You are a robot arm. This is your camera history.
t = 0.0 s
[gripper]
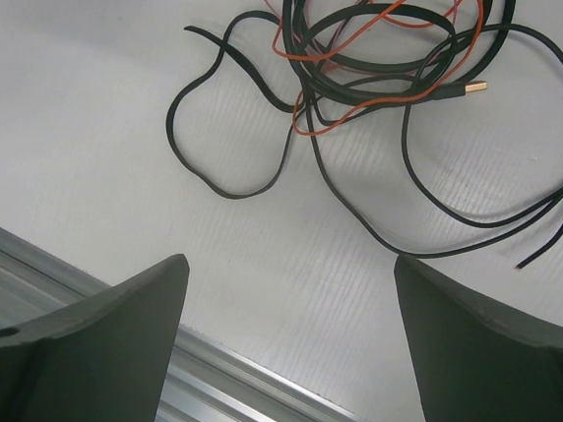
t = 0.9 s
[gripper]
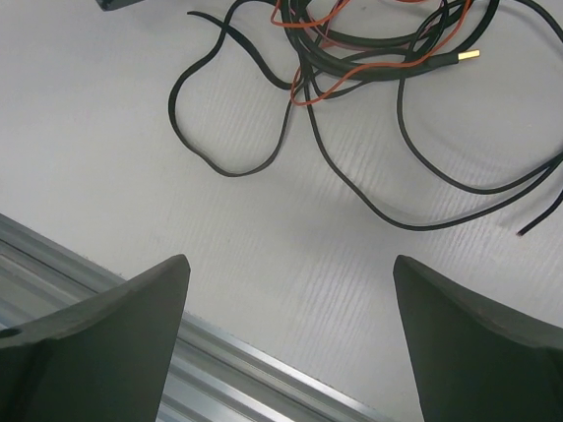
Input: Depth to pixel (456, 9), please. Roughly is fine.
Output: about 246 millimetres
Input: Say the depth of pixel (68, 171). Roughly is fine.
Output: about 339 millimetres
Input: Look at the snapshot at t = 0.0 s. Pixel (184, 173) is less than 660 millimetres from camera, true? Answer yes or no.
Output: yes
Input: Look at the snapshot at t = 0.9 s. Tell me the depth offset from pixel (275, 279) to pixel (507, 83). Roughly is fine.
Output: about -56 millimetres
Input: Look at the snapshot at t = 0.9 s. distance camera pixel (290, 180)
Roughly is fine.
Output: about 286 millimetres
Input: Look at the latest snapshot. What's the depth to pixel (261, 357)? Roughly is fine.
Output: about 304 millimetres
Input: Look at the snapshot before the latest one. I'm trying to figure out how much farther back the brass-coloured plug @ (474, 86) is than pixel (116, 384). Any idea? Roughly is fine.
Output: about 140 millimetres
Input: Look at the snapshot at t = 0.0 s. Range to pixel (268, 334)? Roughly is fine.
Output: about 304 millimetres
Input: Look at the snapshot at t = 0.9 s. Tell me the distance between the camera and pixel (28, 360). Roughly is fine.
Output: about 61 millimetres
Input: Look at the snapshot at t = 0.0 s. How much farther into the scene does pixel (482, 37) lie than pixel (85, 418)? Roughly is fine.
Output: about 157 millimetres
